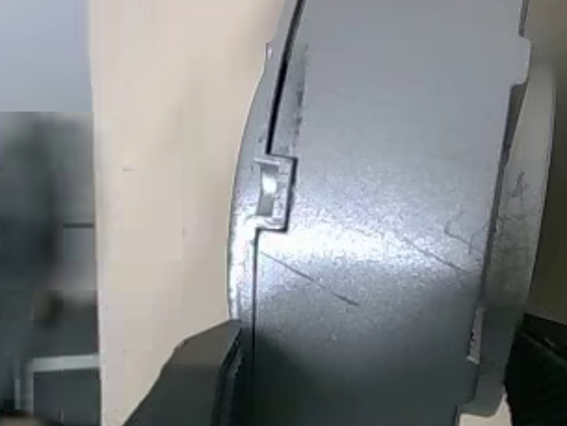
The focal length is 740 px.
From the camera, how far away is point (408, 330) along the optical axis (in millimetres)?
79

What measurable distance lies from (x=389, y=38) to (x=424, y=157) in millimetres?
15

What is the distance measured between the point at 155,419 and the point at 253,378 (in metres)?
0.02

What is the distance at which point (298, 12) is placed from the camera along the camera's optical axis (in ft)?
0.29

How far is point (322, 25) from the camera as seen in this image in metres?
0.09

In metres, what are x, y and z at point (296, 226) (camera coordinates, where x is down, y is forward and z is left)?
(0.002, 0.082, -0.001)

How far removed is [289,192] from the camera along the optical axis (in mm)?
82

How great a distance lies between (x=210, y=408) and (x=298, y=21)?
0.04m

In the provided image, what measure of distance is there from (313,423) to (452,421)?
0.02 m

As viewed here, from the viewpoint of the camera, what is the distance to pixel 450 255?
0.250ft

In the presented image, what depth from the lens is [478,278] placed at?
0.248ft

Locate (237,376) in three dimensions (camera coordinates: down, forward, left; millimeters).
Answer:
(18, 79, 5)

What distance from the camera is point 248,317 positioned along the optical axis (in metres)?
0.09

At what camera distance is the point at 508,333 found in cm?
8.0

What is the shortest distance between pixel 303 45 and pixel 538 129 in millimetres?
28

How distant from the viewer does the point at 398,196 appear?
79 millimetres

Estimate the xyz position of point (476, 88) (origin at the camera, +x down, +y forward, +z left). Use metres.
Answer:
(-0.013, 0.078, -0.020)
